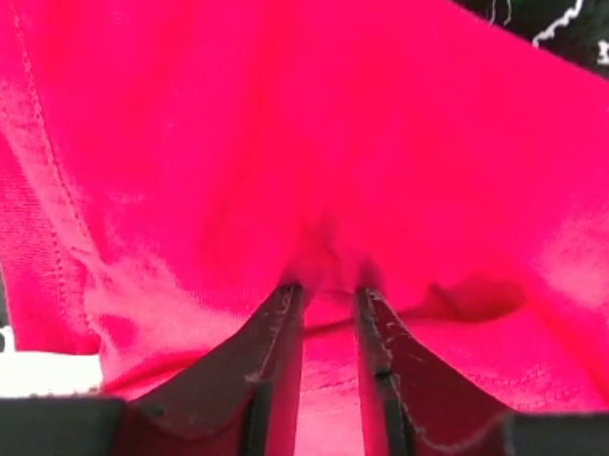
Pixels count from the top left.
In the frame, is the cloth at 195,110 to the right or to the left of the white label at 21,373?
right
The white label doesn't move. Which direction in the frame, up or down, does the cloth at 195,110 have to travel to reach it?
down
